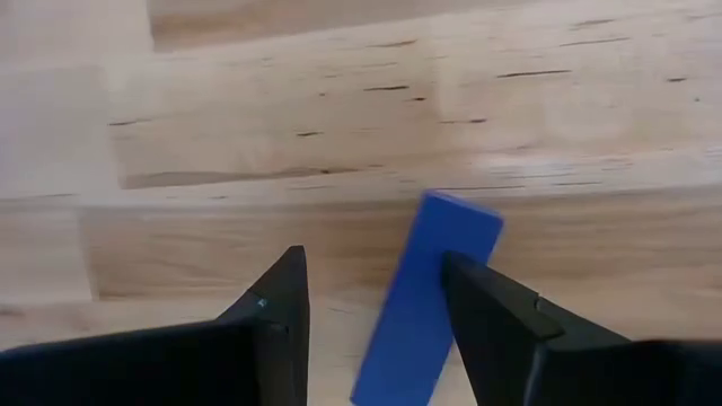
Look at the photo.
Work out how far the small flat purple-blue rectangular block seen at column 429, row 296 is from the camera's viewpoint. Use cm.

11.3 cm.

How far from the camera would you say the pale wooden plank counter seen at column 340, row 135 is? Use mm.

122 mm.

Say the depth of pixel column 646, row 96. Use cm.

10.8 cm.

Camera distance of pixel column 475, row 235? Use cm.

10.7 cm.

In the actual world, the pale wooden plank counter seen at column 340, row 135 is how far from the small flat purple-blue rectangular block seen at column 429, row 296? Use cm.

5.9 cm.

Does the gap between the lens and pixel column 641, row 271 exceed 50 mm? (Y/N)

Y.

